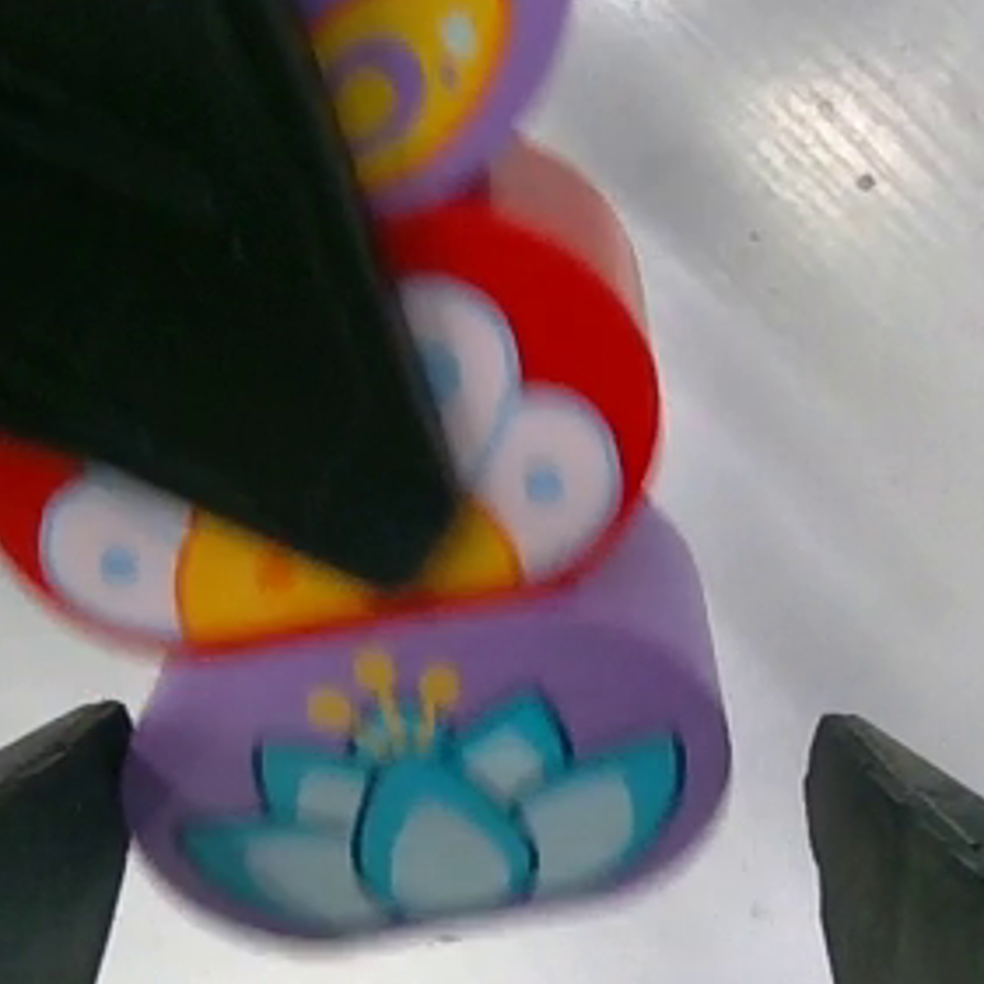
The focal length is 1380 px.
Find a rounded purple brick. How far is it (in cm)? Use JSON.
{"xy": [446, 768], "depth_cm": 13.7}
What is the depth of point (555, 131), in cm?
27.3
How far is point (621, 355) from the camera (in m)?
0.12
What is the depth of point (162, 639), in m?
0.13
